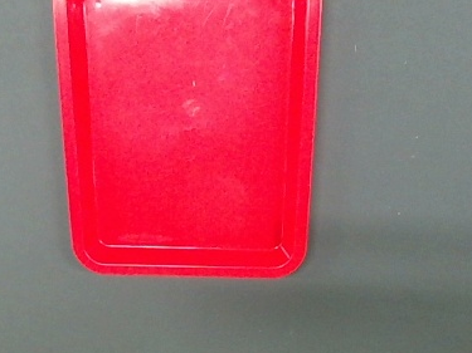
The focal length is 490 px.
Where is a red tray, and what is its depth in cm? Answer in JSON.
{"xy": [190, 116], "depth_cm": 53.3}
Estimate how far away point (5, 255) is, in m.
0.599
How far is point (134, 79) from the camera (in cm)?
52.6
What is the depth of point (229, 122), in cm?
53.2
